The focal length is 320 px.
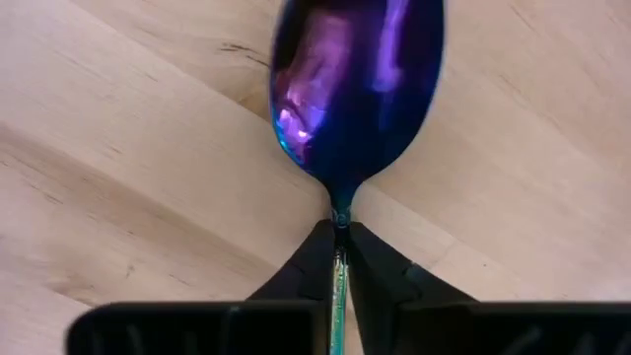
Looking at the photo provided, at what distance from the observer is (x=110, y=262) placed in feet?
0.334

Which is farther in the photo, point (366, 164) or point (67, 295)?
point (67, 295)

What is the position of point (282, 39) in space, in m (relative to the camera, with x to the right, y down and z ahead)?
(-0.007, -0.033, 0.076)

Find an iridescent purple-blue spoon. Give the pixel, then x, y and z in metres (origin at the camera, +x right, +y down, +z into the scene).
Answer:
(356, 89), at (0.010, -0.022, 0.078)

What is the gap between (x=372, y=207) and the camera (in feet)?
0.317

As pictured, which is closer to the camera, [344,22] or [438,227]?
[344,22]

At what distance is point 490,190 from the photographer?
0.314 ft

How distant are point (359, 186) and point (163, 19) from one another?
0.067m

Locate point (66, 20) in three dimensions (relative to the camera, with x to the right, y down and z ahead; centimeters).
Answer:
(-6.0, -3.8, 7.6)

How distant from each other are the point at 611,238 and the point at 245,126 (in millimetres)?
121

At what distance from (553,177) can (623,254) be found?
42mm

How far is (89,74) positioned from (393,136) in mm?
80

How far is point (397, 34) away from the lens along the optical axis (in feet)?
0.244

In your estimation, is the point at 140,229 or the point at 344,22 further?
the point at 140,229

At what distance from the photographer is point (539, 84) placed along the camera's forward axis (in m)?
0.084

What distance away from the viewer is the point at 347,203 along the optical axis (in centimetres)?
9.2

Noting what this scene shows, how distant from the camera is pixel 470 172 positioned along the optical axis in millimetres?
93

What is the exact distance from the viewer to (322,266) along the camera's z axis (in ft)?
0.237
